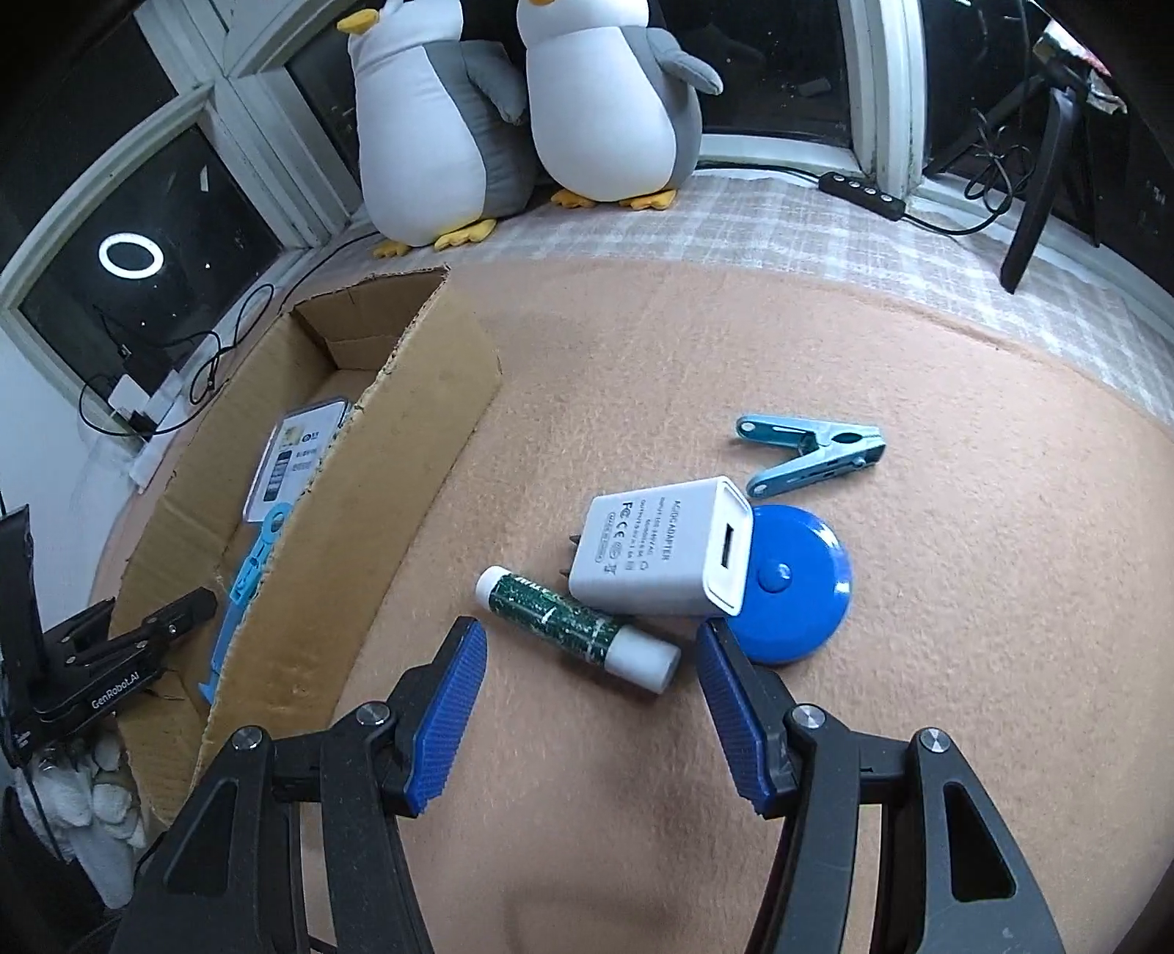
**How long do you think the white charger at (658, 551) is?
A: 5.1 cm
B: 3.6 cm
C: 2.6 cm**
A

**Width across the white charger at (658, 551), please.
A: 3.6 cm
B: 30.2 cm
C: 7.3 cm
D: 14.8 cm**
A

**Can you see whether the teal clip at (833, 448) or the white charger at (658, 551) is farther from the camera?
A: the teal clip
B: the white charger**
A

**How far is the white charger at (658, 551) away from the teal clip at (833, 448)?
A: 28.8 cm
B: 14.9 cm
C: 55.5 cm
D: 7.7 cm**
D

